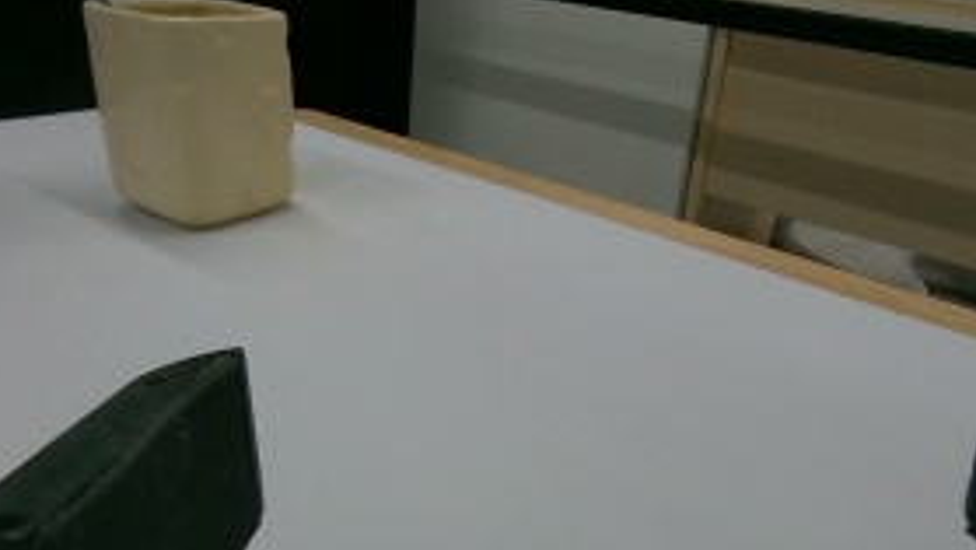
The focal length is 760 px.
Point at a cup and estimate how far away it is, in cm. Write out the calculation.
Position in the image: (194, 75)
Edge pixels: (104, 117), (292, 101)
Span in pixels = sqrt((292 - 104)^2 + (117 - 101)^2) = 189 px
Real span: about 9.7 cm
Distance = focal length * real span / span in pixels = 760 * 9.7 / 189 = 39.0 cm
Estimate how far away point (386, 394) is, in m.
0.292
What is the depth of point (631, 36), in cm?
152.8
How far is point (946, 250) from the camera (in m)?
1.371
